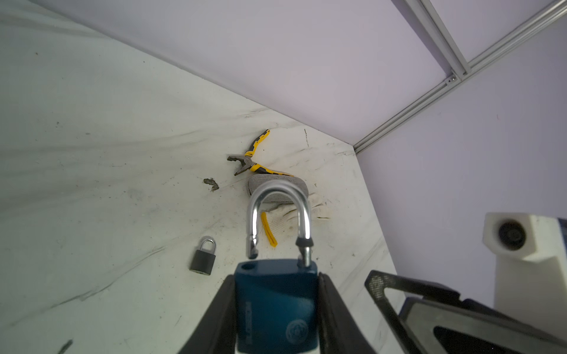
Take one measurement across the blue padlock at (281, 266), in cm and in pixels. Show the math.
Physical span ≈ 3.6 cm
Edge pixels: (236, 266), (316, 266)
Span in pixels = 316 - 236 = 80 px
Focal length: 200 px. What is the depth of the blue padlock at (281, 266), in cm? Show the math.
Depth = focal length × physical span / span in pixels = 200 × 3.6 / 80 = 9.0 cm
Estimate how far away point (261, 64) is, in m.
0.520
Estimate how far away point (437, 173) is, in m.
0.624
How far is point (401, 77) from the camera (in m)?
0.603
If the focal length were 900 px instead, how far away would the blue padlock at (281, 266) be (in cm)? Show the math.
Depth = focal length × physical span / span in pixels = 900 × 3.6 / 80 = 40.5 cm
